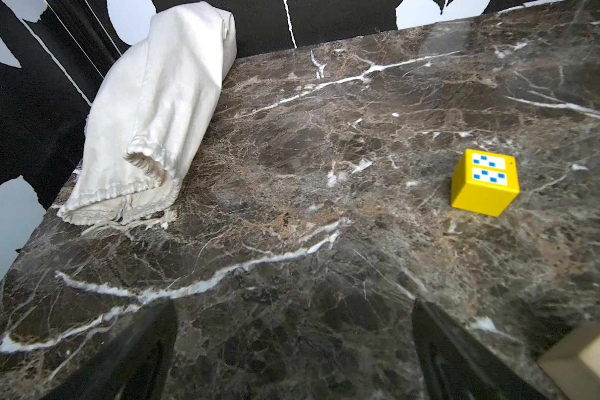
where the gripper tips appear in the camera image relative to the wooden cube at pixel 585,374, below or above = above
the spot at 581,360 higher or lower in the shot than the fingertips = lower
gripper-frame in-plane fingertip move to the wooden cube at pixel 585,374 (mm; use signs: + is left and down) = (-117, +24)
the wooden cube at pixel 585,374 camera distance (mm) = 99
